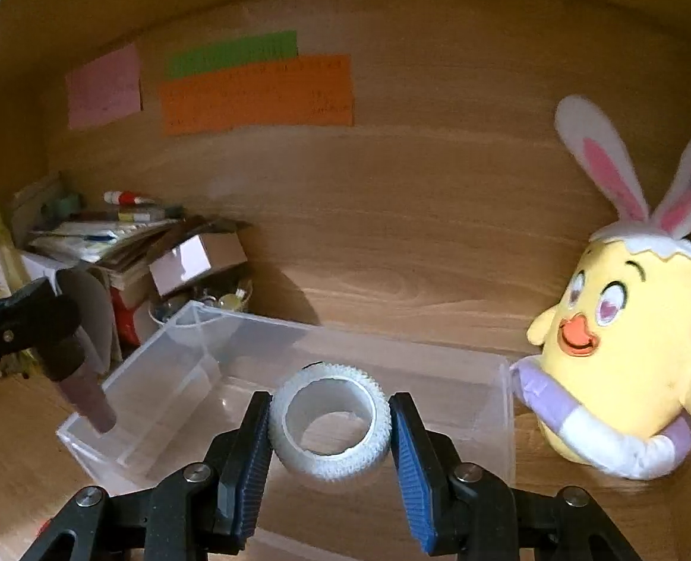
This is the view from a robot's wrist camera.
Verify: pixel (433, 383) has smaller depth from the camera than pixel (255, 449). True or false?
=> False.
Which of pixel (442, 228) and pixel (519, 391) is at the front, depth-wise?
=> Pixel (519, 391).
How far back from the lens is pixel (44, 230)?
=> 331 mm.
Tell me if pixel (357, 546) is nearer to the camera than 460 mm. True or false?
=> True.
Depth of pixel (368, 285) from the viewer?
=> 365 mm.
What is the true 3D distance from pixel (433, 383) to pixel (519, 391)?
=> 65 mm.
How far is it from pixel (442, 228) over to pixel (368, 285)?
=> 95 mm.
